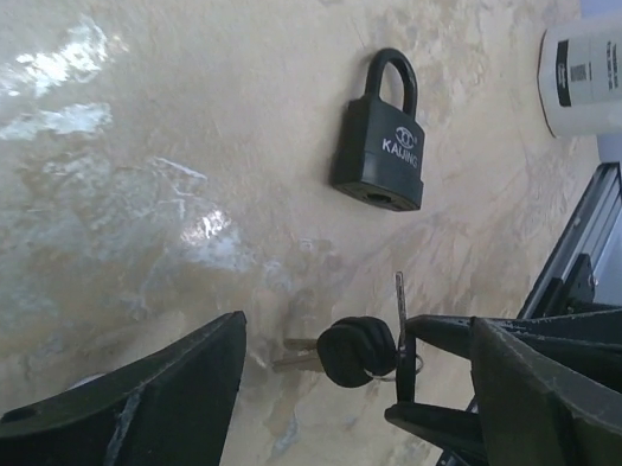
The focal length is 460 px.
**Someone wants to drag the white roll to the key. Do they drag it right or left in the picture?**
left

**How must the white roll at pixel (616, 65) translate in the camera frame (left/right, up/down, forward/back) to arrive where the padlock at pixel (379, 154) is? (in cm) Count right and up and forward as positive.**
-21, -11, -17

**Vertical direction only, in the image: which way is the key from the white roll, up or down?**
down

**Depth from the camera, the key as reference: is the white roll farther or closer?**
farther

